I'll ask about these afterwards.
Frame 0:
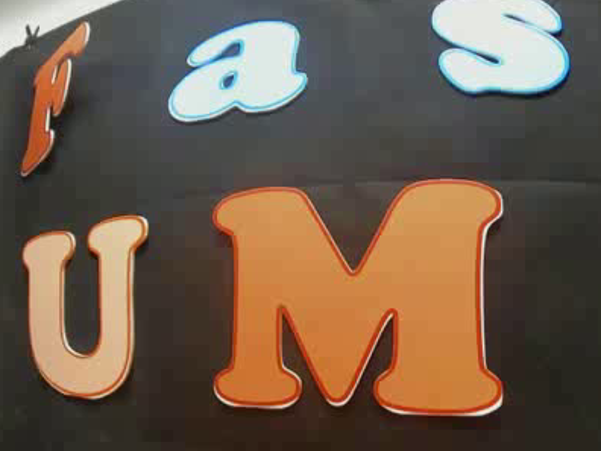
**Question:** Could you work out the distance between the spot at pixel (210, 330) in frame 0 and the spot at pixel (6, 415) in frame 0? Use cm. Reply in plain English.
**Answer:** The distance is about 42.1 centimeters.

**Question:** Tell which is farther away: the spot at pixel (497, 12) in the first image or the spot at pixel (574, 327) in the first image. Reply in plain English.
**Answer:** The spot at pixel (497, 12) in the first image is further.

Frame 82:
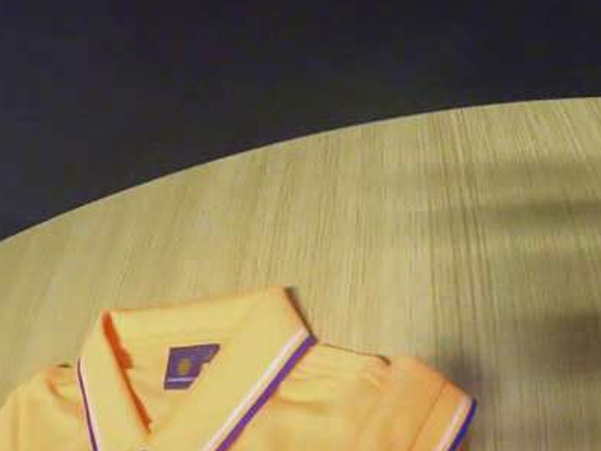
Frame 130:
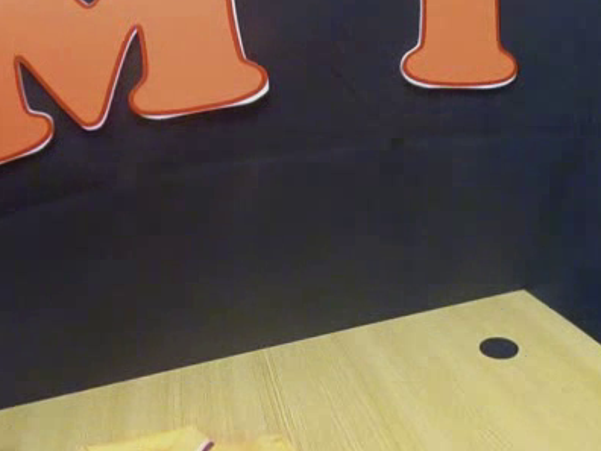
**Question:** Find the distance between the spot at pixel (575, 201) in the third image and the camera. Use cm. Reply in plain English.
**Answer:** Around 65.1 centimeters.

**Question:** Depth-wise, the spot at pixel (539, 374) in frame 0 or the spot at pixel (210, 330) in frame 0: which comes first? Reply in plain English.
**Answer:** That would be the spot at pixel (539, 374) in frame 0.

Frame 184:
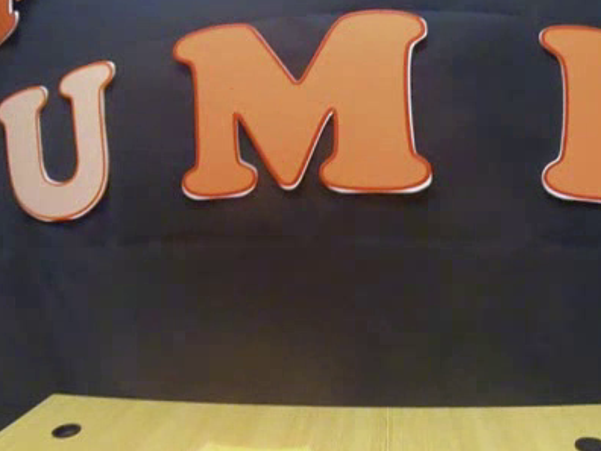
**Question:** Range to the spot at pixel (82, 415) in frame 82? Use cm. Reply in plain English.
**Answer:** 26.9 centimeters, roughly.

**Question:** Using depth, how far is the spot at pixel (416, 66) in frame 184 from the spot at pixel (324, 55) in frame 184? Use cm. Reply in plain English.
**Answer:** ~12.1 centimeters

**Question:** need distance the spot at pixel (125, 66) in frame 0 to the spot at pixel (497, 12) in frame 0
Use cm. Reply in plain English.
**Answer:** Around 58.1 centimeters.

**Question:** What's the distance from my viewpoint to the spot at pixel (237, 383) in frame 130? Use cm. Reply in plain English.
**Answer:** The spot at pixel (237, 383) in frame 130 sits about 58.7 centimeters away.

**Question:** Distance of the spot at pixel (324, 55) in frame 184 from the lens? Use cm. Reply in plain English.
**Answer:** Close to 62.8 centimeters.

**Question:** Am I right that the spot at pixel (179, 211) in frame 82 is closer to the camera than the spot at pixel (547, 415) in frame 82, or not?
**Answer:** No

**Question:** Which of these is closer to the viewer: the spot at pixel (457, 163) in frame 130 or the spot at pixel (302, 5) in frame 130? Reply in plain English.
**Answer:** I'd say the spot at pixel (302, 5) in frame 130.

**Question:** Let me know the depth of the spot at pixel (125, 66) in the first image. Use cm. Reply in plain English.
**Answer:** Approximately 76.0 centimeters.

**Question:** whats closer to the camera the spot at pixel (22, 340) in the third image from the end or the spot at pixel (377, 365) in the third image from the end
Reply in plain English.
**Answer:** The nearer one is the spot at pixel (377, 365) in the third image from the end.

